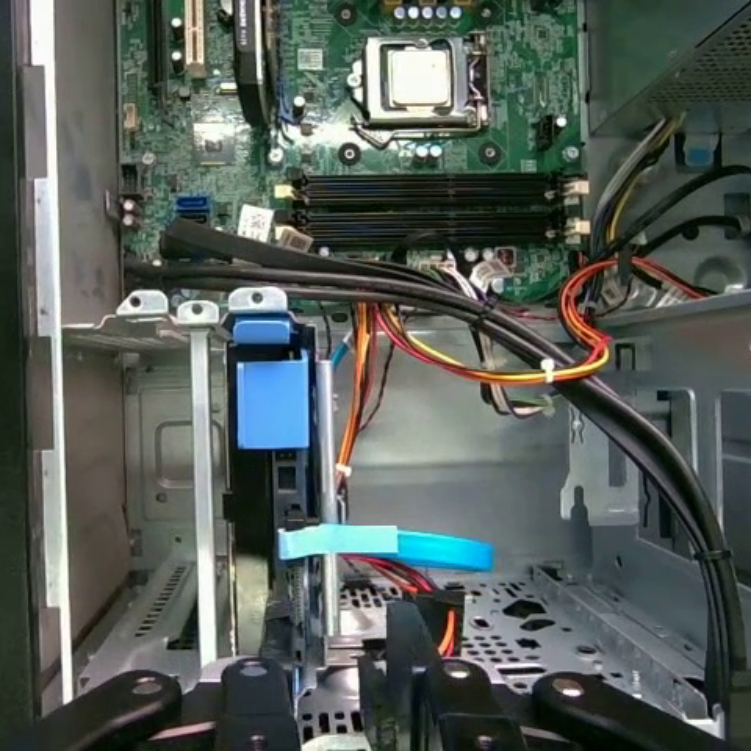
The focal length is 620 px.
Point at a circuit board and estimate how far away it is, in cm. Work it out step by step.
Pixel: (169, 124)
Opposite edges: (121, 129), (579, 129)
Size in pixels = 579 - 121 = 458 px
Real size ≈ 24.3 cm
Depth = focal length · real size / size in pixels = 620 · 24.3 / 458 = 32.9 cm
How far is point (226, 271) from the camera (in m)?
0.256
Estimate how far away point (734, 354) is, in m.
0.220
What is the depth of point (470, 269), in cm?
31.6
